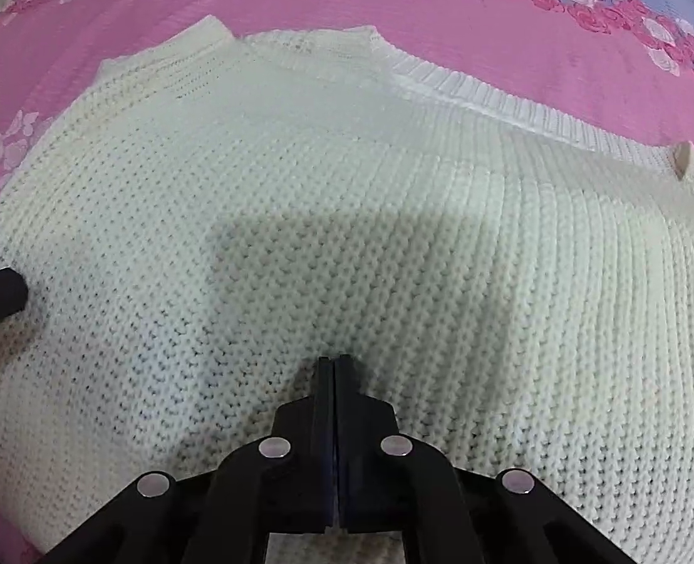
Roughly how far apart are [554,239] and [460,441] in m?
0.079

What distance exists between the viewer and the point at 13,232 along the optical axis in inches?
4.65

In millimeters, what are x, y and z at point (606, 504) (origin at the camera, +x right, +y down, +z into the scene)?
(85, 73, 89)

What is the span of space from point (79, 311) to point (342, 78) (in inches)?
6.22

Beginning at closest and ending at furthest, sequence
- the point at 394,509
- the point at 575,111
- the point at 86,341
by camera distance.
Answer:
the point at 394,509, the point at 86,341, the point at 575,111

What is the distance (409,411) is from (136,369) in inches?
3.50

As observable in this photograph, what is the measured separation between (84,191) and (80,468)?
0.110m

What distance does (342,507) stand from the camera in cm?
6.8

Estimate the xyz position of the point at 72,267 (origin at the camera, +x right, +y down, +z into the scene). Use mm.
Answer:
(-106, -5, 122)

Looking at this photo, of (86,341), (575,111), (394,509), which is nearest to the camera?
(394,509)

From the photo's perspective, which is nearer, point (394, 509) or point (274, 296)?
point (394, 509)

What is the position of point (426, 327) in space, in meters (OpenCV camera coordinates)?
(0.025, 0.014, 0.118)

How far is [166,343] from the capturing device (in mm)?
117

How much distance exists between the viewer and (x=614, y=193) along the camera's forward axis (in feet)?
0.464

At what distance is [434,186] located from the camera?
138 millimetres

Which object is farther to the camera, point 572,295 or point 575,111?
point 575,111

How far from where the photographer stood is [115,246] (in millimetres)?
127

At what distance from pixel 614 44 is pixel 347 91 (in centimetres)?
21.7

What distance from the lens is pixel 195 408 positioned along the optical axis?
0.110m

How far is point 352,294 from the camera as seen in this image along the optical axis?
0.406ft

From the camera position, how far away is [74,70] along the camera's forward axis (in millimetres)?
223

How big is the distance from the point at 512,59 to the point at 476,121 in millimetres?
72

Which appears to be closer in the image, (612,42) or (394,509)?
(394,509)
